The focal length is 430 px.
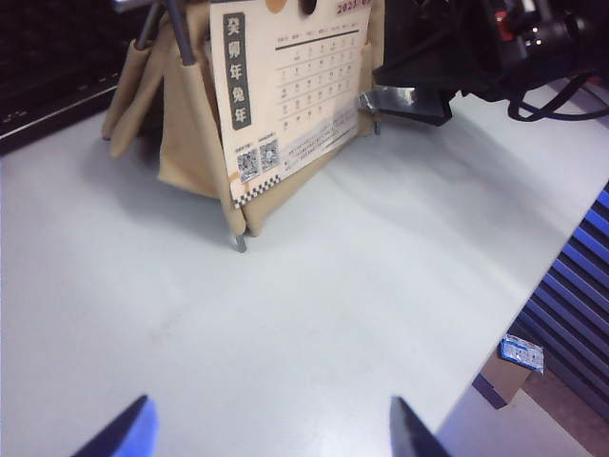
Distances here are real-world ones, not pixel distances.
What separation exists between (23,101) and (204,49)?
0.498 ft

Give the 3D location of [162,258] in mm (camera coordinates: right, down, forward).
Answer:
(-94, 18, 272)

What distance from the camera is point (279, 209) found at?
318 millimetres

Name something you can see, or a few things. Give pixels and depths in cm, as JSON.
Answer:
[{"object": "calendar", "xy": [284, 96], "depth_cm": 26.4}]

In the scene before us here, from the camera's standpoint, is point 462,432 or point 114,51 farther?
point 462,432

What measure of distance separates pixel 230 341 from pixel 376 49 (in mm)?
227

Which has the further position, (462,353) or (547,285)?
(547,285)

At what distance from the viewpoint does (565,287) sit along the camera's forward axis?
3.353 feet

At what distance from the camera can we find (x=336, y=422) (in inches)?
9.48

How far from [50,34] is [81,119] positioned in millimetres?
60

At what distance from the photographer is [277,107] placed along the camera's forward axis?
262 millimetres

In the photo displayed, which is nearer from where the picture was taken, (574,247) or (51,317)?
(51,317)

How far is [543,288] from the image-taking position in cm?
106.9

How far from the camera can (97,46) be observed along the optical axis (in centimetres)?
31.7

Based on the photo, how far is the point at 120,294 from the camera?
0.25 m

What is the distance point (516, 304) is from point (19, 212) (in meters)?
0.34

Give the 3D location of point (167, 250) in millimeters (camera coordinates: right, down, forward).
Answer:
(-92, 14, 276)

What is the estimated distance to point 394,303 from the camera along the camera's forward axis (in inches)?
11.65
